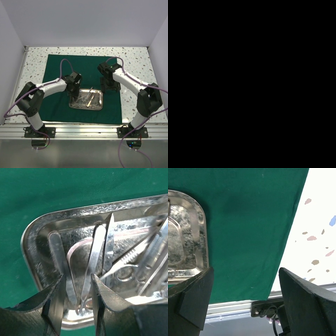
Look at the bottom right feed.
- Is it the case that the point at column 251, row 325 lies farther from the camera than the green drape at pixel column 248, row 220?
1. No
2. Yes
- 2
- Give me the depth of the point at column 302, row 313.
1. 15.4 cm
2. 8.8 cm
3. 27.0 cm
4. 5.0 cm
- 2
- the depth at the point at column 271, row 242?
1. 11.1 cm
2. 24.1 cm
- 2
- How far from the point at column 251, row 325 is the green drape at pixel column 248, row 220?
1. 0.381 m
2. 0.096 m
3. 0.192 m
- 1
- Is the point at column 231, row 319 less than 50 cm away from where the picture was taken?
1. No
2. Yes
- 2
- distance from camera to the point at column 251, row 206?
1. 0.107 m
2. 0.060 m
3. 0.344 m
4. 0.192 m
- 4
